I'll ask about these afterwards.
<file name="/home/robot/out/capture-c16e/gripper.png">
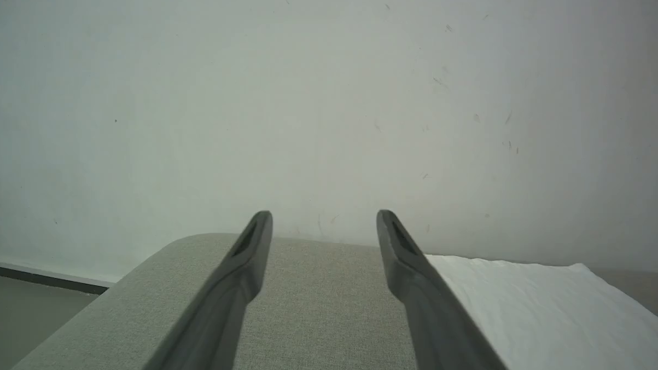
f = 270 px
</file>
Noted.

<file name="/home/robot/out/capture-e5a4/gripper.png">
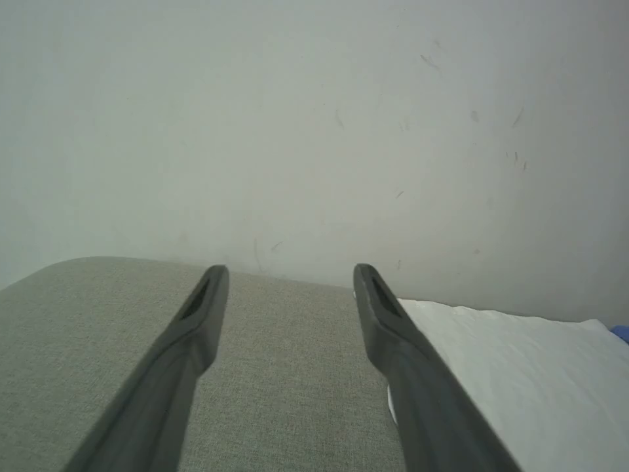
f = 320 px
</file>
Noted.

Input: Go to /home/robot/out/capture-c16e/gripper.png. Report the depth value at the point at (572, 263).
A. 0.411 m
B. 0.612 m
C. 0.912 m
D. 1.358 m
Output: B. 0.612 m
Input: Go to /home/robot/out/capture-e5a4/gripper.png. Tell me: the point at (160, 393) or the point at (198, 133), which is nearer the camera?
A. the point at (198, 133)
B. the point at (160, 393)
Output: B. the point at (160, 393)
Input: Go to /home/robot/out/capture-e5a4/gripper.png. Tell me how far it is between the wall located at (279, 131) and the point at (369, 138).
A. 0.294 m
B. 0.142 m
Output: B. 0.142 m
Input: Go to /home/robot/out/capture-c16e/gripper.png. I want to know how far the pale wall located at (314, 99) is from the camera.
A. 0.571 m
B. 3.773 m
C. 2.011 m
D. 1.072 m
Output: A. 0.571 m
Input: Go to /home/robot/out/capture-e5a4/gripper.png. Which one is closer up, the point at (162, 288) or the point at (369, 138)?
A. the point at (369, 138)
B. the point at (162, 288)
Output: B. the point at (162, 288)
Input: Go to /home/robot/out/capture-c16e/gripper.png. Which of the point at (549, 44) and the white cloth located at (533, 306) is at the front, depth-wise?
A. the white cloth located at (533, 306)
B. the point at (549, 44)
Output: A. the white cloth located at (533, 306)
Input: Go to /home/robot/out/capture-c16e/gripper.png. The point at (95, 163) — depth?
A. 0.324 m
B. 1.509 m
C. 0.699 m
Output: C. 0.699 m
